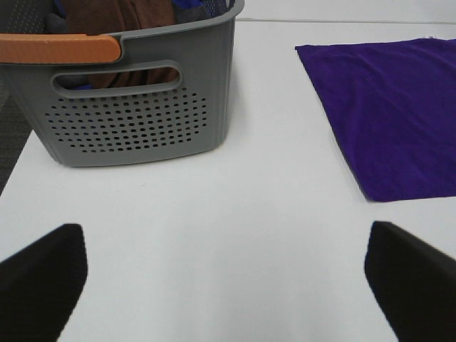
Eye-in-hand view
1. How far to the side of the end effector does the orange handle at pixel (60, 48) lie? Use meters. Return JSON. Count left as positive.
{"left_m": 0.135}
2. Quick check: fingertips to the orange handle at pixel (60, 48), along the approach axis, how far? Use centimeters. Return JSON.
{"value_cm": 20.7}
